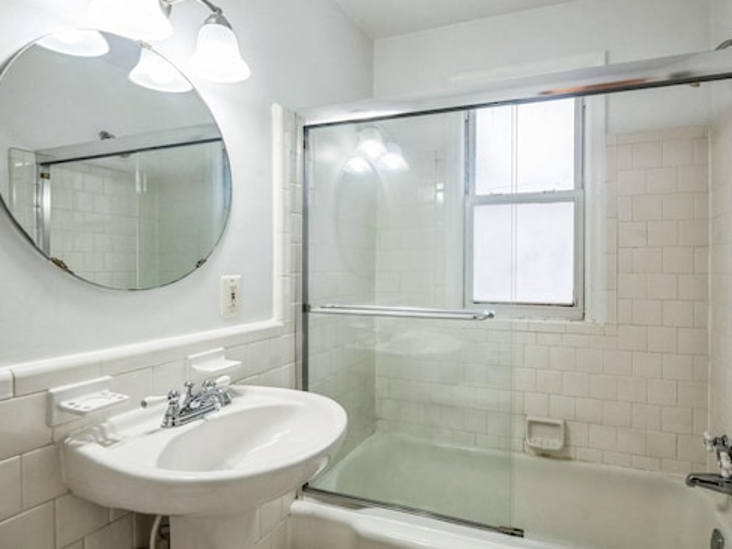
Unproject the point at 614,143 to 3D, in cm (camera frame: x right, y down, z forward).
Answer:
(114, -60, 167)

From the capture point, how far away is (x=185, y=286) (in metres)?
1.18

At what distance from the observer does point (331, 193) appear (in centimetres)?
168

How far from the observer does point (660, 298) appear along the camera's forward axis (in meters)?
1.62

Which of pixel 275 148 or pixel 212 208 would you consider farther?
pixel 275 148

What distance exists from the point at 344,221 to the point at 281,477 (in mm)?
1108

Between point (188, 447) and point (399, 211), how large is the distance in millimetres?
1103

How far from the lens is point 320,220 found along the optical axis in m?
1.67

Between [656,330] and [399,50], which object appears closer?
[656,330]

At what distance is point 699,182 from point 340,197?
155cm

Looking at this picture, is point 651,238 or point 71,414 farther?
point 651,238

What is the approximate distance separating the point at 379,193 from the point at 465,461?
1.15 meters

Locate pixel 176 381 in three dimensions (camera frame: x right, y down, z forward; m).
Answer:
(-0.51, 0.29, 1.12)

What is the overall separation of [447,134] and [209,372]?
3.86ft

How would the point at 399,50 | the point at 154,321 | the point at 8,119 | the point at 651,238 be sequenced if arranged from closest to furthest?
the point at 8,119 → the point at 154,321 → the point at 651,238 → the point at 399,50

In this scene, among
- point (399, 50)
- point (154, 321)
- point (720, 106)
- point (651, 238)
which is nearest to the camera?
point (154, 321)

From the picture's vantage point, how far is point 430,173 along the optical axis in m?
1.58

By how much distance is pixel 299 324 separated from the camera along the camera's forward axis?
161 cm

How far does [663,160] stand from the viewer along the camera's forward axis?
159cm

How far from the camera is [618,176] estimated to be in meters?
1.68

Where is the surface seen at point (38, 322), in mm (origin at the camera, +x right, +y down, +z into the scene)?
(-673, 98, 877)

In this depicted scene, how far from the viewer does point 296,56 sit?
63.1 inches

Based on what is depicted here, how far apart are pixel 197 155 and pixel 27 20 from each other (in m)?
0.43
